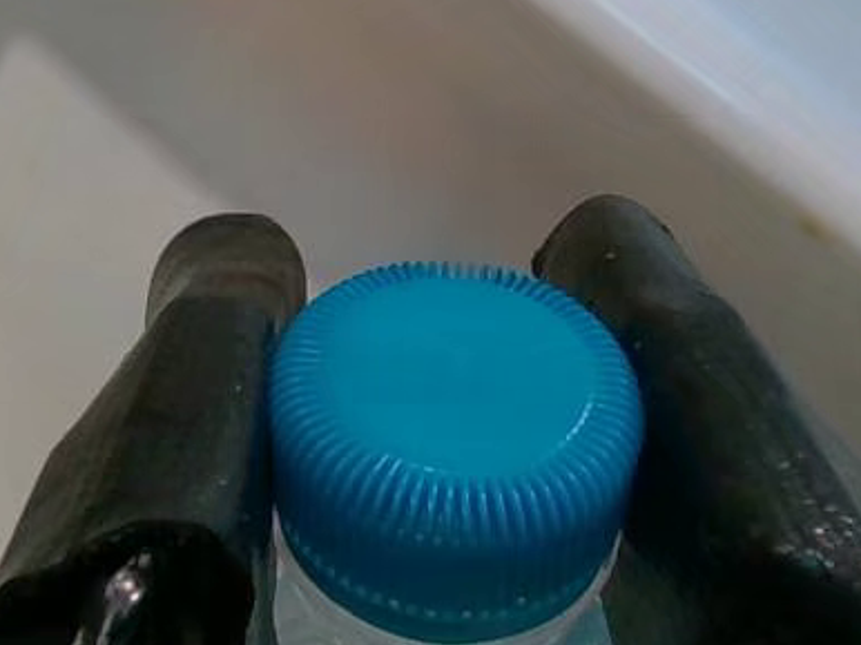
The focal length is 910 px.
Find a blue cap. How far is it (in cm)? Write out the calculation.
Pixel: (458, 425)
Endpoints: (457, 266), (457, 641)
Size in the image = 641 − 266 = 375 px
True size ≈ 3.0 cm
Depth = focal length × true size ÷ size in the image = 910 × 3.0 ÷ 375 = 7.3 cm
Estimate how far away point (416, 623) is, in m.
0.066
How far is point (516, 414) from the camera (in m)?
0.067
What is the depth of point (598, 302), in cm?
8.2
